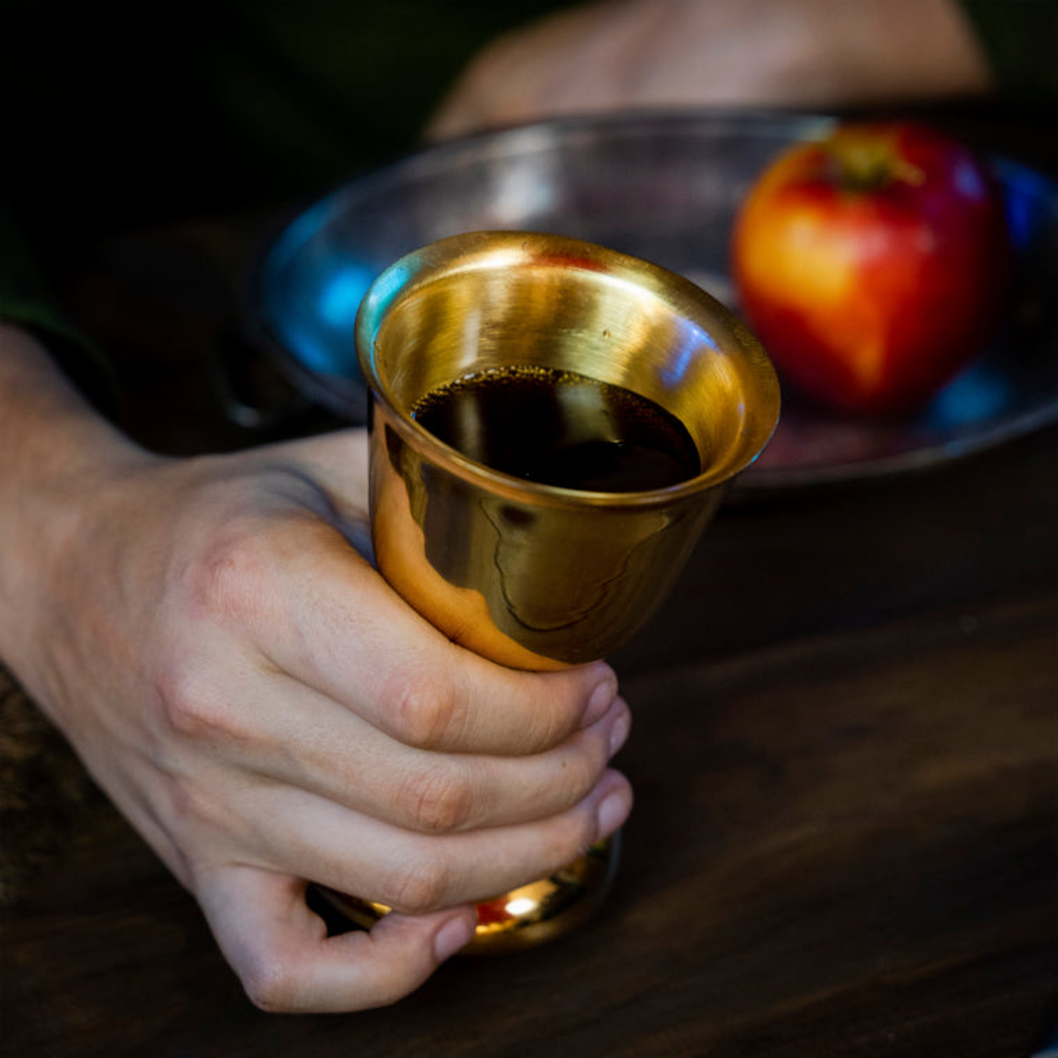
Depth estimate for the point at (315, 237), please. No need to be exact. Reply in plain English.
Approximately 57 centimetres.
Can you tell how far the golden chalice is from the camera? No need to be exact. Reply in plain English.
34 centimetres or so.
What's the z-distance of the goblet rim from the camera? No need to be exact. Reply in plain English.
That's 34 centimetres.
What is the distance between the camera and the chalice base? No need to be exact. Reply in plain English.
Maybe 37 centimetres.
